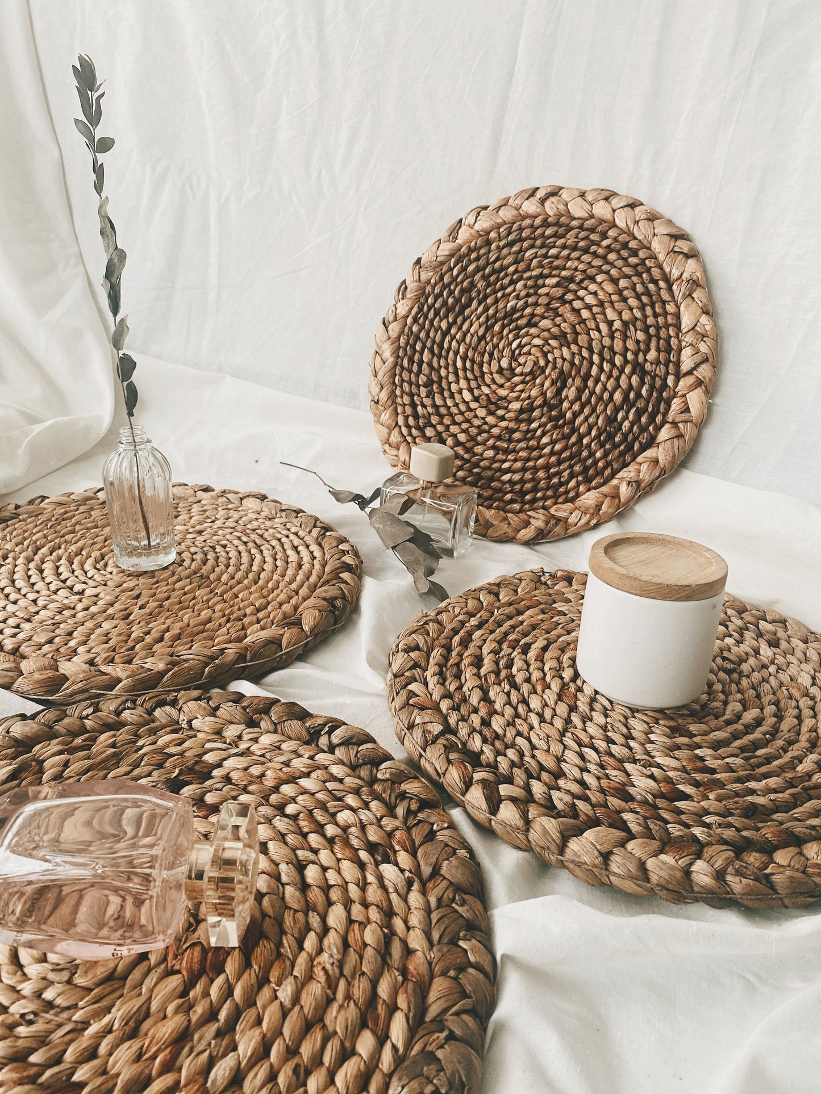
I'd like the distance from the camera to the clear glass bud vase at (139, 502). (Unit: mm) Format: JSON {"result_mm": 891}
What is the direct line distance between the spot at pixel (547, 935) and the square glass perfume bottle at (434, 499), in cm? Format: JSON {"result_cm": 41.9}
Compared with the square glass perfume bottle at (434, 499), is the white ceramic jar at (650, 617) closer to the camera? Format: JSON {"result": true}
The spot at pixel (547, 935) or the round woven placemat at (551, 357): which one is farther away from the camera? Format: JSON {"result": "round woven placemat at (551, 357)"}
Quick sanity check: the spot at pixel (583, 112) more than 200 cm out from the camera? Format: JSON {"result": false}
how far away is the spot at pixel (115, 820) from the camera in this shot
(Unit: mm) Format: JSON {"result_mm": 571}
